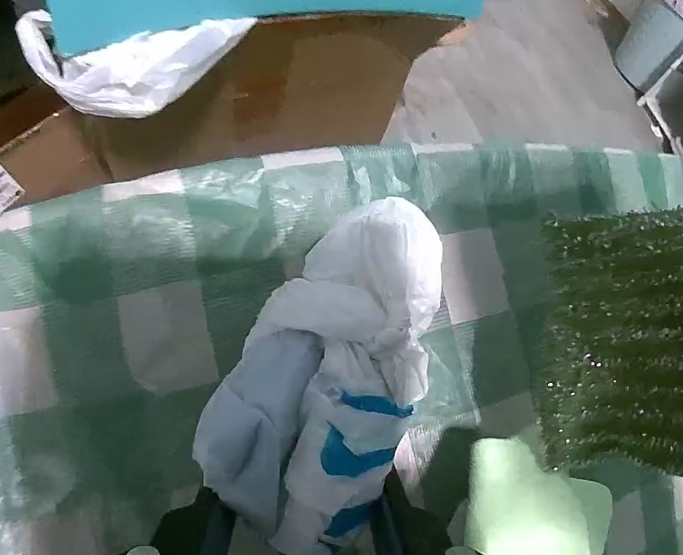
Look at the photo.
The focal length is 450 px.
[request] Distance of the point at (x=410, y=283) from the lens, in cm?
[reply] Roughly 10.6 centimetres.
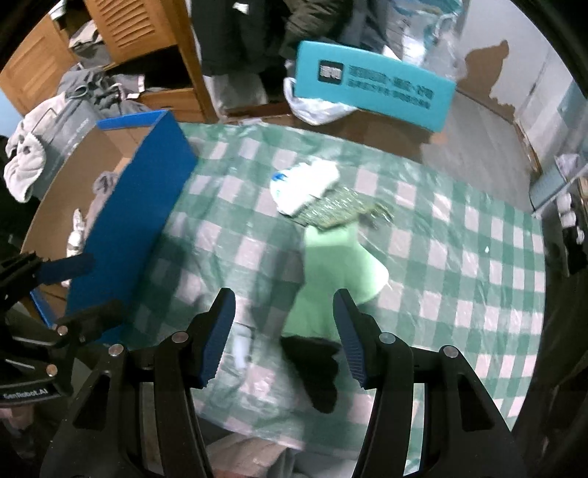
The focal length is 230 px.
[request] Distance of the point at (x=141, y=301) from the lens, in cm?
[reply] Roughly 25.3 centimetres.
